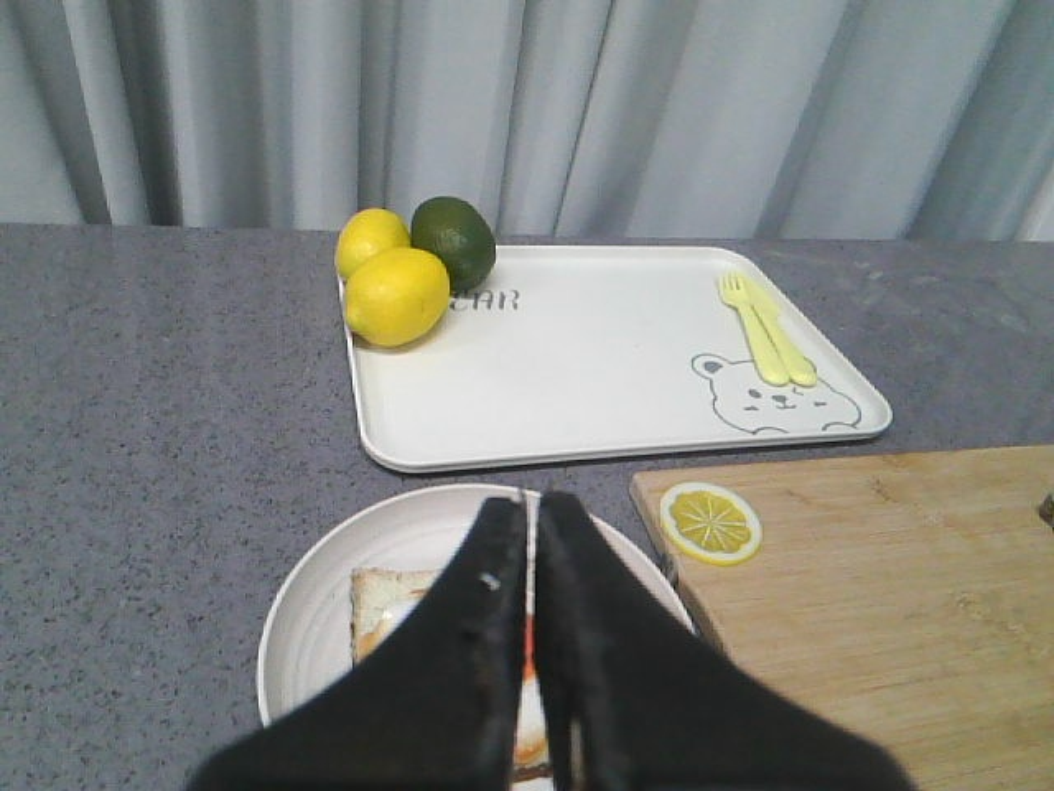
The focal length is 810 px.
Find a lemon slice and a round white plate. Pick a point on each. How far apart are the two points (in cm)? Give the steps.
Lemon slice: pixel (708, 519), depth ≈ 45.8 cm
Round white plate: pixel (412, 531), depth ≈ 42.9 cm
Offset across the image ≈ 16.4 cm
Depth offset = 45.8 − 42.9 = 2.9 cm
Distance = √(offset across the image² + depth offset²) = √(16.4² + 2.9²) = 16.7 cm
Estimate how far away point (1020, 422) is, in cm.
61.5
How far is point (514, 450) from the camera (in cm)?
50.5
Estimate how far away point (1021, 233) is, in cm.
92.3
